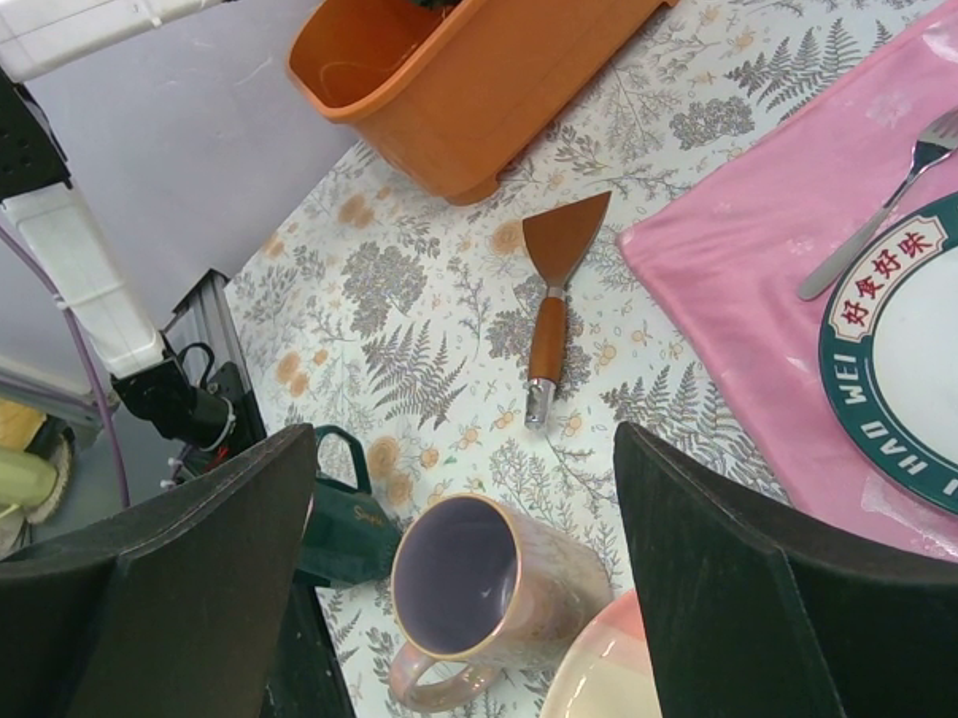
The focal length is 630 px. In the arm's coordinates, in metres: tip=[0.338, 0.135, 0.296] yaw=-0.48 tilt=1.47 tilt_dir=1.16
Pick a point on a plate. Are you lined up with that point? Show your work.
Plate: pixel (604, 687)
Spot straight below the gripper: (746, 619)
Offset right in the image ≈ -0.060 m
Offset up in the image ≈ -0.036 m
Image right, in the arm's axes = (cos(yaw), sin(yaw)) = (cos(-0.48), sin(-0.48)) = (0.887, -0.462)
Image up, in the arm's axes = (-sin(yaw), cos(yaw)) = (0.462, 0.887)
Move = offset right * image right + offset up * image up = -0.060 * (0.887, -0.462) + (-0.036) * (0.462, 0.887) = (-0.070, -0.004) m
Target = tip + move = (0.338, 0.135) + (-0.070, -0.004) = (0.268, 0.131) m
Length of the move = sqrt((-0.070)^2 + (-0.004)^2) = 0.070 m
Lined up (within 0.02 m)? 0.070 >= 0.02, so no
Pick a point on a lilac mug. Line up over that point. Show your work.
Lilac mug: pixel (494, 591)
Spot straight below the gripper: (746, 619)
Offset right in the image ≈ -0.140 m
Offset up in the image ≈ 0.024 m
Image right, in the arm's axes = (cos(yaw), sin(yaw)) = (cos(-0.48), sin(-0.48)) = (0.887, -0.462)
Image up, in the arm's axes = (-sin(yaw), cos(yaw)) = (0.462, 0.887)
Move = offset right * image right + offset up * image up = -0.140 * (0.887, -0.462) + 0.024 * (0.462, 0.887) = (-0.113, 0.086) m
Target = tip + move = (0.338, 0.135) + (-0.113, 0.086) = (0.225, 0.221) m
Length of the move = sqrt((-0.113)^2 + 0.086^2) = 0.142 m
Lined up before the move (within 0.02 m)? 0.142 >= 0.02, so no
